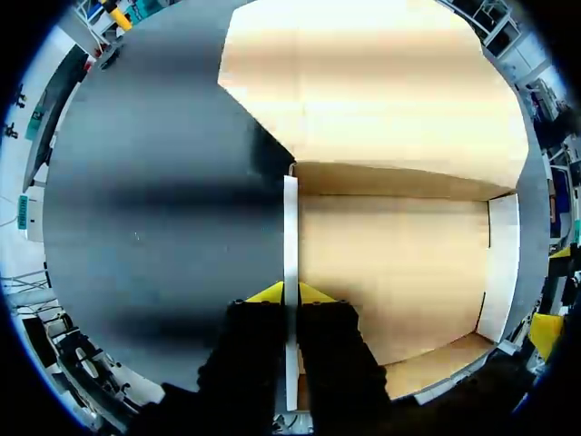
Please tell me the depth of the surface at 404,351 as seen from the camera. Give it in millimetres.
106 mm
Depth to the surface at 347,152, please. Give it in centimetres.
11.9 cm
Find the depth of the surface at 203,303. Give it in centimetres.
11.3 cm
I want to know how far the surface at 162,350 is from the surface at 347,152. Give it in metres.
0.227 m
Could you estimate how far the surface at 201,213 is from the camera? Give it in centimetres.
11.8 cm
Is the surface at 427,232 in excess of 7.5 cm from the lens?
Yes
